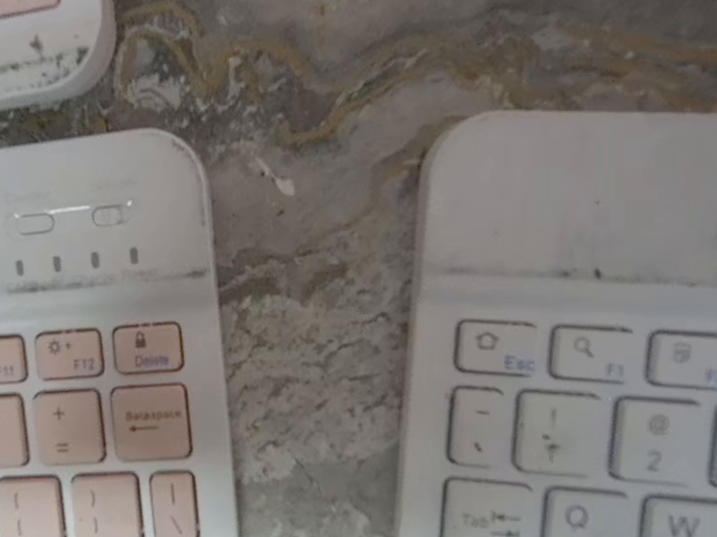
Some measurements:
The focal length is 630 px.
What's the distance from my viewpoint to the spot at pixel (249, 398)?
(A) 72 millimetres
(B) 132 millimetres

(B) 132 millimetres

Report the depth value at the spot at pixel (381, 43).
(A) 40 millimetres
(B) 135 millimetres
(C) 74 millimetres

(B) 135 millimetres

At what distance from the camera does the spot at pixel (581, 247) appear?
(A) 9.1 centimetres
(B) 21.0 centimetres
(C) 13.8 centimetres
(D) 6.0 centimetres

(C) 13.8 centimetres

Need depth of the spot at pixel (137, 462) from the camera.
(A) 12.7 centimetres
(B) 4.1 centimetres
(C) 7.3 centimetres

(A) 12.7 centimetres

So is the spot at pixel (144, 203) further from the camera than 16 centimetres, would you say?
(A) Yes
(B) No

(B) No

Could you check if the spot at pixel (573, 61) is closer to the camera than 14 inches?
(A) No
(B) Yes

(B) Yes

